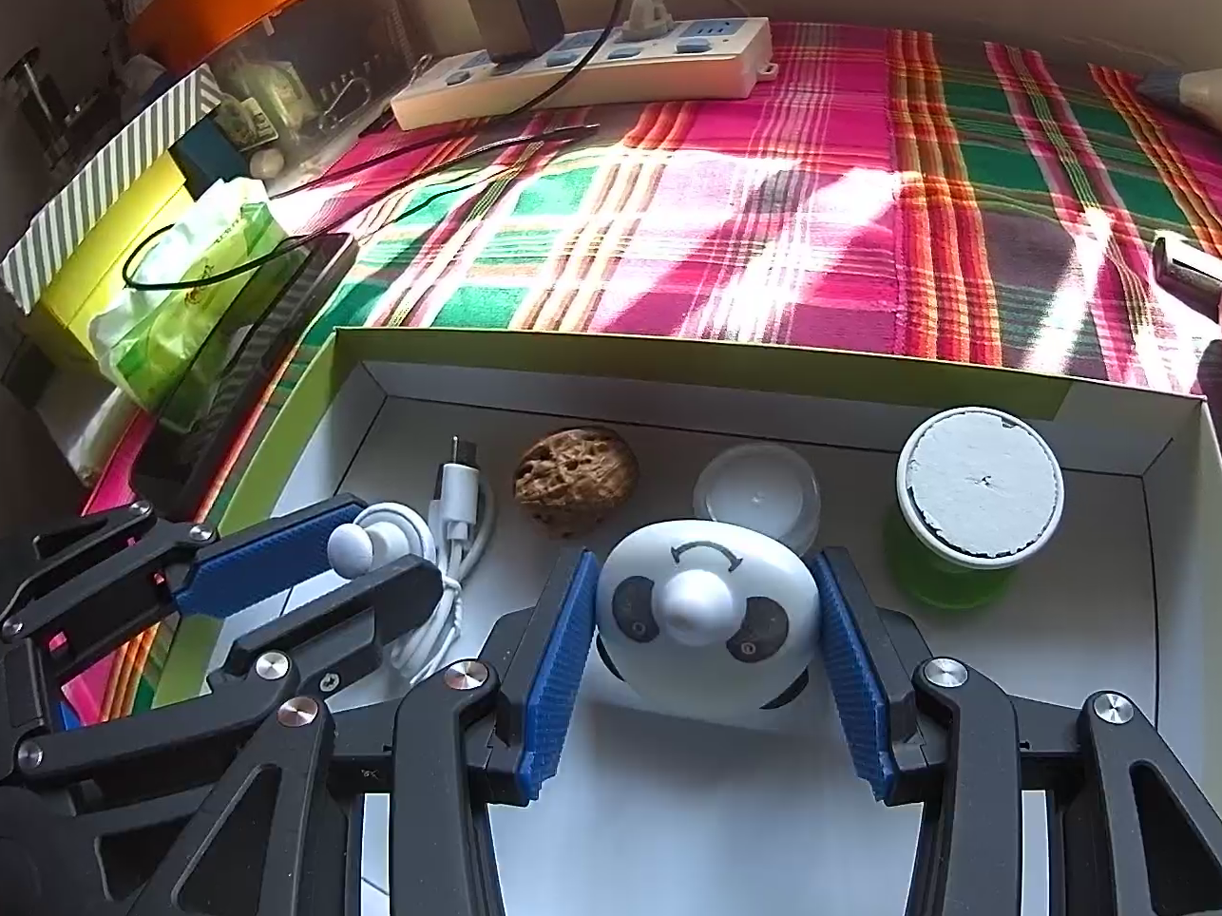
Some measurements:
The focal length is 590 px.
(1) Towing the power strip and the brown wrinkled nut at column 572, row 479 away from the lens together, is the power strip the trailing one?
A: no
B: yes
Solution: A
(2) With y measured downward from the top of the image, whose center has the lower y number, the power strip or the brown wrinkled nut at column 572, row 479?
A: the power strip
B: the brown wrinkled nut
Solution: A
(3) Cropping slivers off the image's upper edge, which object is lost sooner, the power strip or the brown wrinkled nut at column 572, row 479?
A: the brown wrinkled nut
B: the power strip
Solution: B
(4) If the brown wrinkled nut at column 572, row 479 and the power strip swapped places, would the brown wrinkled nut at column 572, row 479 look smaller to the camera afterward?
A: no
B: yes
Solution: B
